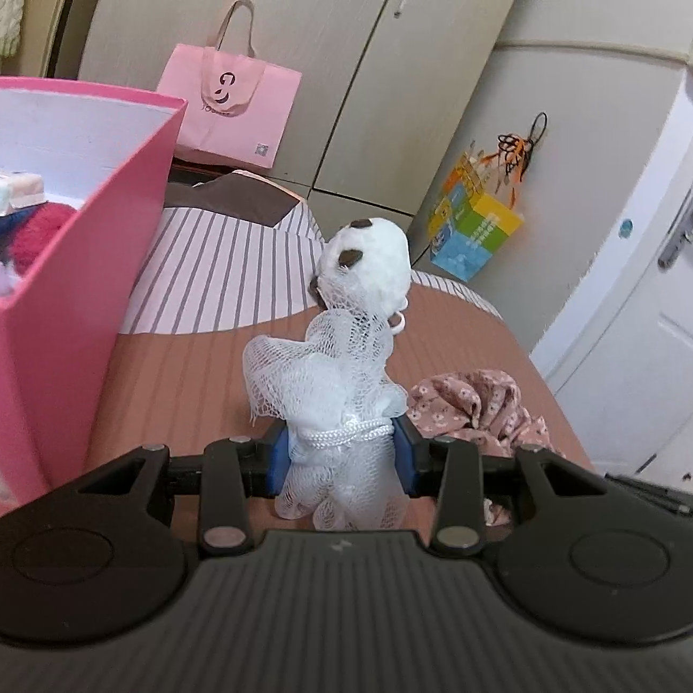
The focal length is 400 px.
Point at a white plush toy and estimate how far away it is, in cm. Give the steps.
Position in the image: (371, 249)
Opposite edges: (323, 252), (410, 284)
Apparent size = √((410 − 323)² + (284 − 252)²) = 93 px
Physical size ≈ 7.2 cm
Depth = focal length × physical size ÷ apparent size = 400 × 7.2 ÷ 93 = 31.0 cm
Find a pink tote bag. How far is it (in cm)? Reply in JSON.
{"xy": [241, 97], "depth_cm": 76.7}
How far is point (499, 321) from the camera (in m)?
0.448
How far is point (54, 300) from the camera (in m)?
0.082
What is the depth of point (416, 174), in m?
1.119
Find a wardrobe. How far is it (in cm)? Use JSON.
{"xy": [388, 71], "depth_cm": 89.2}
